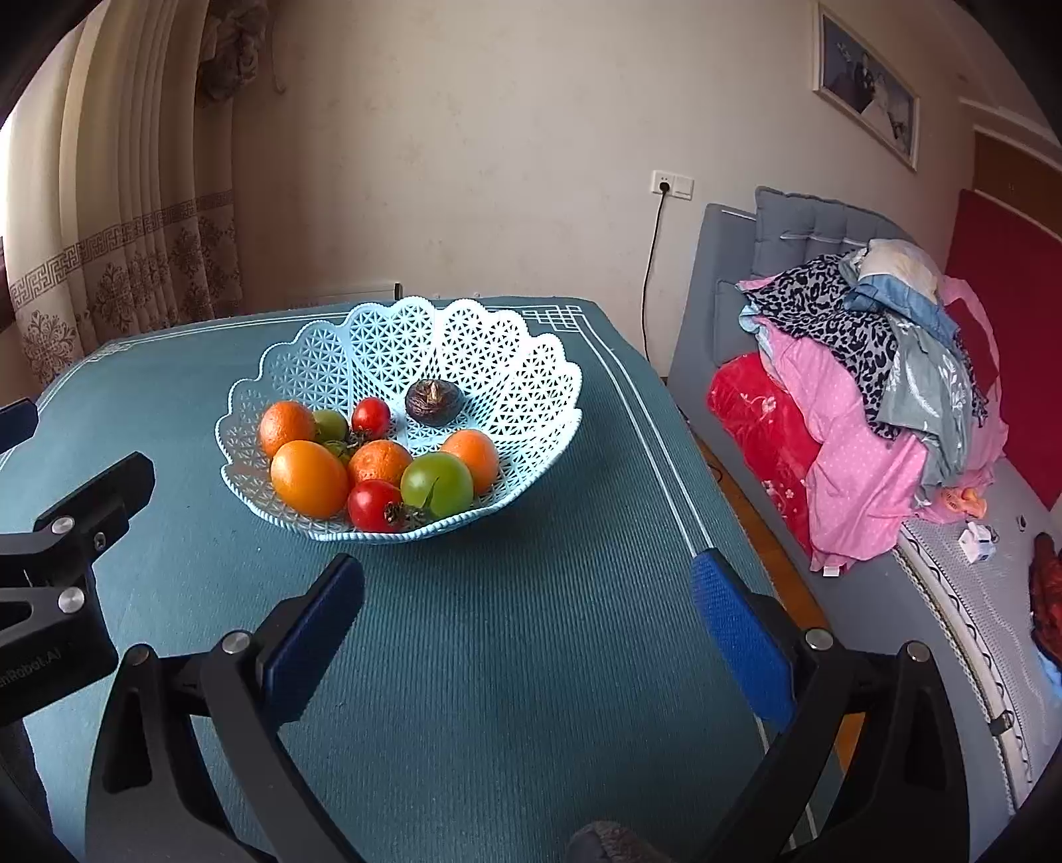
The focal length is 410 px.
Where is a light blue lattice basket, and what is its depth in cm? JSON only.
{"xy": [518, 382], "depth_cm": 28.0}
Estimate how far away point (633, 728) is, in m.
0.139
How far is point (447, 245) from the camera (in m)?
1.272
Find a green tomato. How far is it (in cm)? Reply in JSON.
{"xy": [440, 474], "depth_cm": 17.9}
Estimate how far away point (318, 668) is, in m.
0.077
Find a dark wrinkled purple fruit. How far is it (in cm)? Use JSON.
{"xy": [433, 403], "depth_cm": 26.0}
